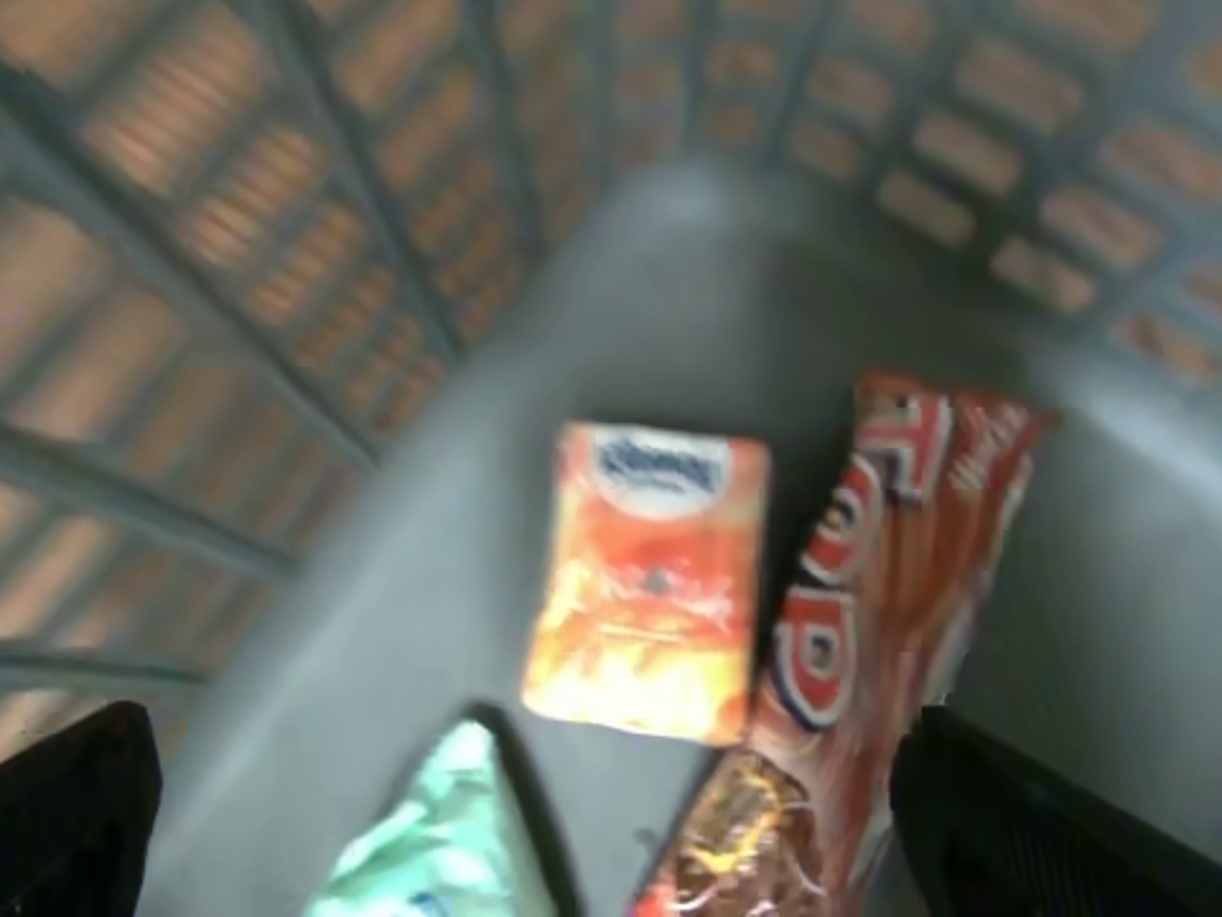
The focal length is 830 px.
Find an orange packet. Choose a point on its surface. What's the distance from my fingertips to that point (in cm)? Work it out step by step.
Where the fingertips would meet: pixel (511, 753), depth: about 9.5 cm
Orange packet: pixel (647, 584), depth: about 20.2 cm
Forward = object depth - fingertip depth = 20.2 - 9.5 = 10.7 cm
Right of the fingertips: about 3.2 cm
Down from the fingertips: about -0.3 cm
Distance = sqrt(forward^2 + right^2 + down^2) = sqrt(10.7^2 + 3.2^2 + (-0.3)^2) = 11.2 cm
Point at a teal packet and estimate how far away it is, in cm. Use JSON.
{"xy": [439, 829], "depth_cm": 18.7}
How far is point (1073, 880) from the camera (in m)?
0.066
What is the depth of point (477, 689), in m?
0.224
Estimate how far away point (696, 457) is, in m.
0.210
